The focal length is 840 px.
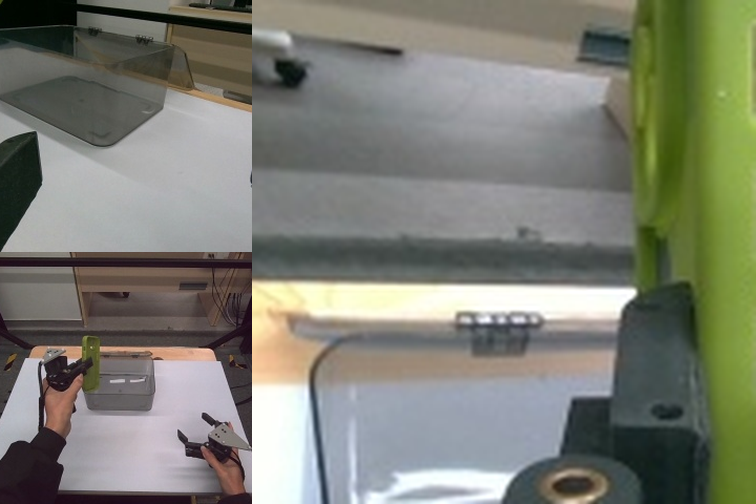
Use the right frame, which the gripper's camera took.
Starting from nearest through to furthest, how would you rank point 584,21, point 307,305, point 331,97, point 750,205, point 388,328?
1. point 750,205
2. point 388,328
3. point 307,305
4. point 584,21
5. point 331,97

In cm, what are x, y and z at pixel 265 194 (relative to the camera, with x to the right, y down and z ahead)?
(-41.6, -10.0, 162.1)

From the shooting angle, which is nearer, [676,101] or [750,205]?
[750,205]

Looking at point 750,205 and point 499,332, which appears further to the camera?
point 499,332

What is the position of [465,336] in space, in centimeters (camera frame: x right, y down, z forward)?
(-1.2, 2.9, 29.2)

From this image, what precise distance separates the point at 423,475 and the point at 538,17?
47.85 inches

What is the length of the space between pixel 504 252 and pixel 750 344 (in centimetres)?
153.0

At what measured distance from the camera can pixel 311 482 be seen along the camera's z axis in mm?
347

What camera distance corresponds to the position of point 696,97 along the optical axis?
9.2 cm

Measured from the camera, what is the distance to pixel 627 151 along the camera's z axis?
207.0 centimetres

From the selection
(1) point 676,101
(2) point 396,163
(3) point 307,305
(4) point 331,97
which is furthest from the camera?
(4) point 331,97

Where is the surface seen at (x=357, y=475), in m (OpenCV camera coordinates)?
(-0.058, 0.091, 0.350)

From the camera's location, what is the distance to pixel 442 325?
0.293 metres

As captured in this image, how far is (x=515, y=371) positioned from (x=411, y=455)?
79 mm

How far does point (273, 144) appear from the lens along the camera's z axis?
69.66 inches

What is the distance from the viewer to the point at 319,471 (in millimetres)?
344

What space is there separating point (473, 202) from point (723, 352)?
166.0 cm

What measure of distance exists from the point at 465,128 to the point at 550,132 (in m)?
0.209

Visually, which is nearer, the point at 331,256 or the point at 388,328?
the point at 388,328

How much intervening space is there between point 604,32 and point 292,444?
4.118 ft

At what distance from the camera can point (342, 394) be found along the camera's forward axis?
0.275 metres

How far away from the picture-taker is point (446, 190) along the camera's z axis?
5.767ft

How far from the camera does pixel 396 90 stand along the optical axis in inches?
81.32
